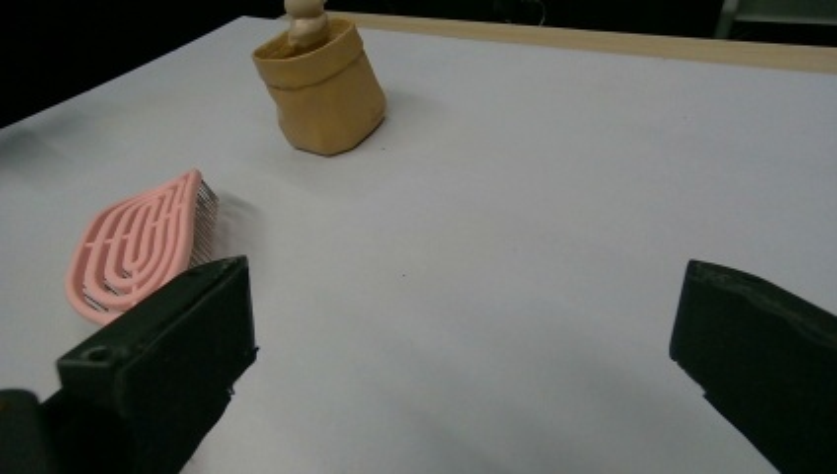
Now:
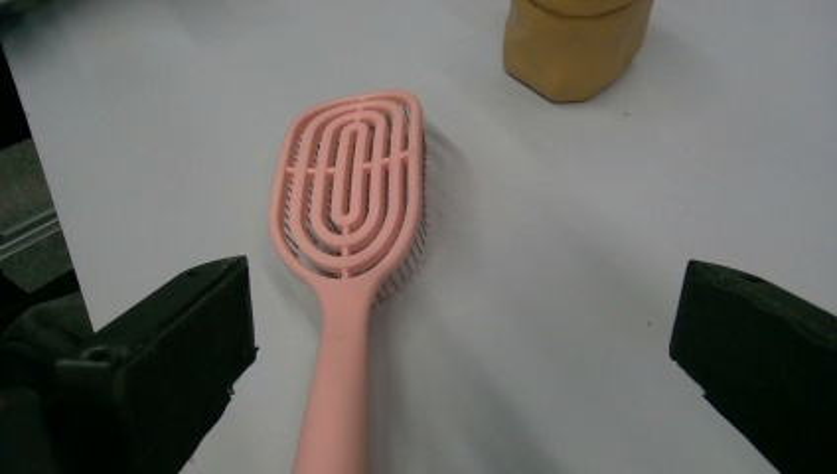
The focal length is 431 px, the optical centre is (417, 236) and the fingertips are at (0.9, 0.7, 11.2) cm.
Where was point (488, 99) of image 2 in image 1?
[279, 168]
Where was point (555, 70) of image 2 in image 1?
[315, 130]
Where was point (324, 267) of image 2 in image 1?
[116, 306]
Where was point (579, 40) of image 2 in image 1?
[316, 103]
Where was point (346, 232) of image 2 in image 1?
[135, 273]
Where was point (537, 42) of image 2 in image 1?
[293, 114]
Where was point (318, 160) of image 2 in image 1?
[116, 232]
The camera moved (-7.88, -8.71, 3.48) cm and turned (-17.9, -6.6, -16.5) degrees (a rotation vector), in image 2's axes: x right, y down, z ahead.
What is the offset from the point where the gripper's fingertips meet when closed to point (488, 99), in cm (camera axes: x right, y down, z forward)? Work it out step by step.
Match in image 1: (279, 168)
Lens distortion: small
Without the rotation = (279, 168) rotated by (17.9, 6.6, 16.5) degrees = (366, -11)
Shift in x = 366 - 488 = -122 px
Pixels from centre = 366 - 417 = -51 px
Depth = (focal length × move right - pixels from centre × move ahead) / shift = (431 × (-7.88) - (-51) × 3.48) / (-122) = (-3396.28 - (-177.48)) / (-122) = -3218.8 / (-122) = 26.4 cm
Right of the camera = (x - centre x) × depth / focal length = (488 - 417) × 26.4 / 431 = 4.3 cm
Down from the camera = (y - centre y) × depth / focal length = (99 - 236) × 26.4 / 431 = -8.4 cm
Offset = (right, down, depth) - fingertips = (4.3, -8.4, 26.4) - (0.9, 0.7, 11.2) = (3.4, -9.1, 15.2) cm
Between the fingers? no
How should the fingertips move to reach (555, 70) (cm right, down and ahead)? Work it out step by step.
Match in image 1: (315, 130)
Lens distortion: small
Without the rotation = (315, 130) rotated by (17.9, 6.6, 16.5) degrees = (414, -47)
Shift in x = 414 - 555 = -141 px
Pixels from centre = 414 - 417 = -3 px
Depth = (focal length × move right - pixels from centre × move ahead) / shift = (431 × (-7.88) - (-3) × 3.48) / (-141) = (-3396.28 - (-10.44)) / (-141) = -3385.84 / (-141) = 24.0 cm
Right of the camera = (x - centre x) × depth / focal length = (555 - 417) × 24.0 / 431 = 7.7 cm
Down from the camera = (y - centre y) × depth / focal length = (70 - 236) × 24.0 / 431 = -9.2 cm
Offset = (right, down, depth) - fingertips = (7.7, -9.2, 24.0) - (0.9, 0.7, 11.2) = (6.8, -9.9, 12.8) cm
Between the fingers? no
